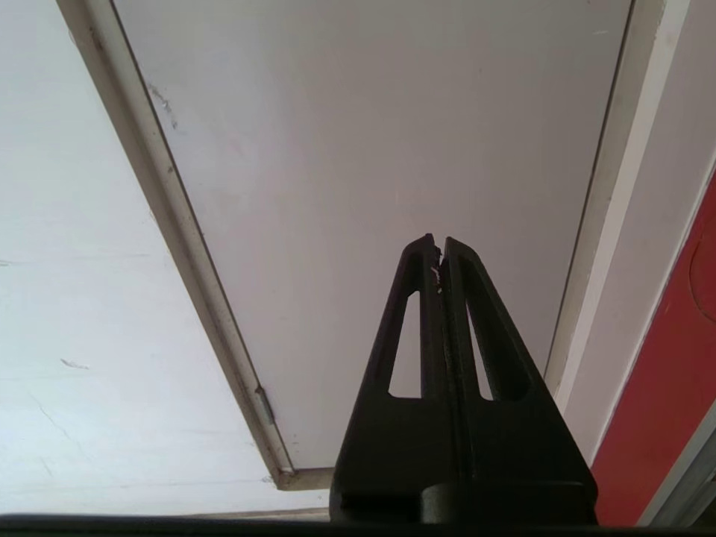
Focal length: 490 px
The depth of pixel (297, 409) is 904mm.
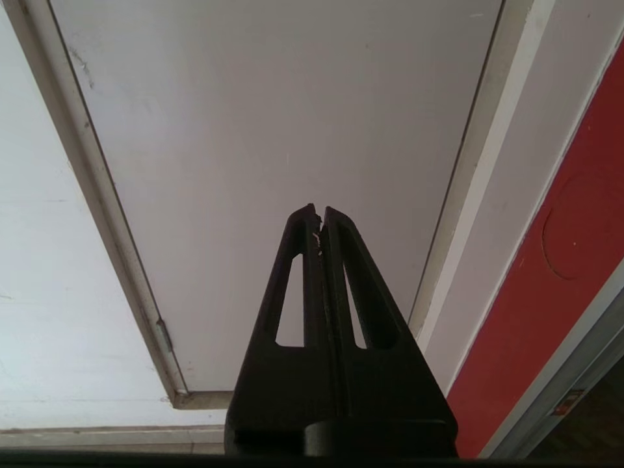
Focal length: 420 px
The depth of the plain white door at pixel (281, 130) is 568mm.
